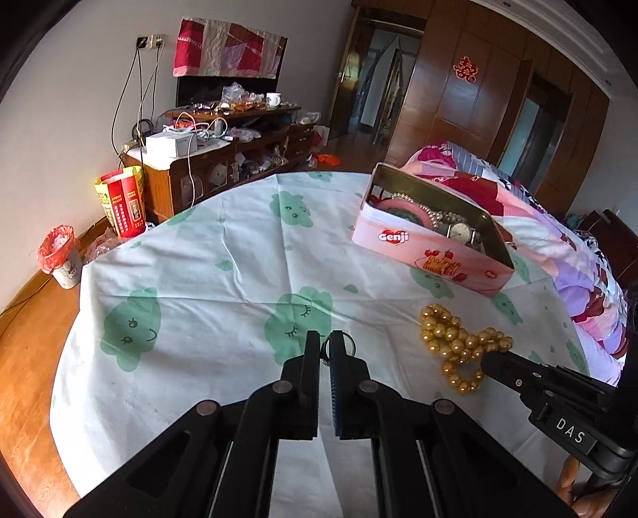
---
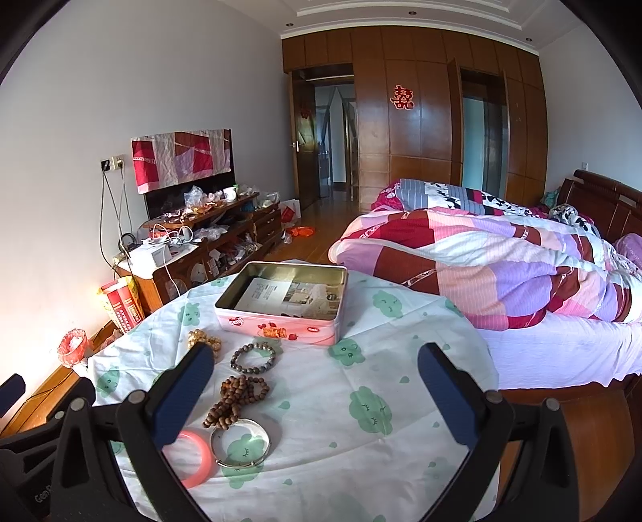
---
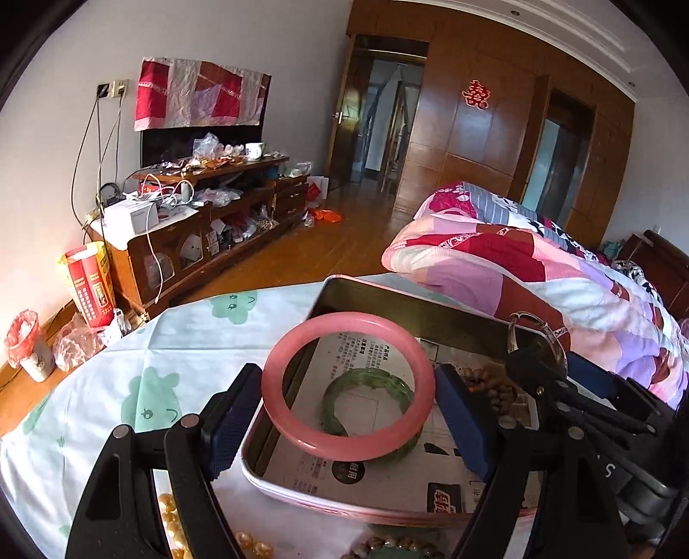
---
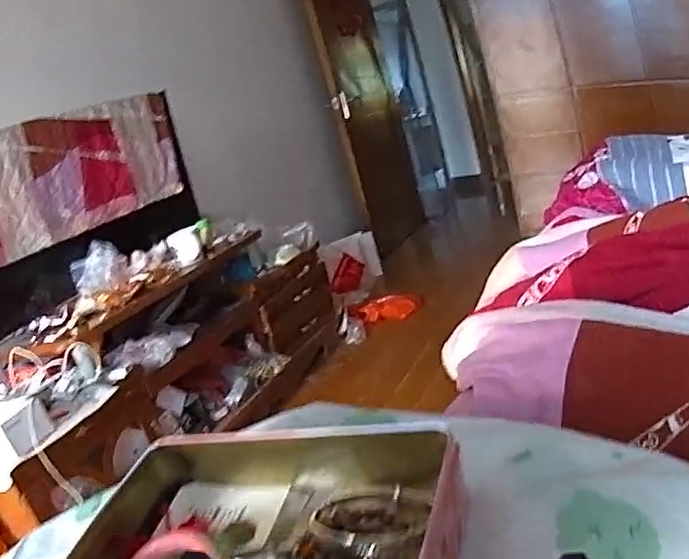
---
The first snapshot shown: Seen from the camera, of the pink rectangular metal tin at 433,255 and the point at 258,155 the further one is the point at 258,155.
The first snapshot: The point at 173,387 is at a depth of four inches.
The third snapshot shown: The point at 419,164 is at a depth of one hundred one inches.
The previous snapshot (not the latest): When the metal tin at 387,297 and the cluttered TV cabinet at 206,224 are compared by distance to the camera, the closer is the metal tin.
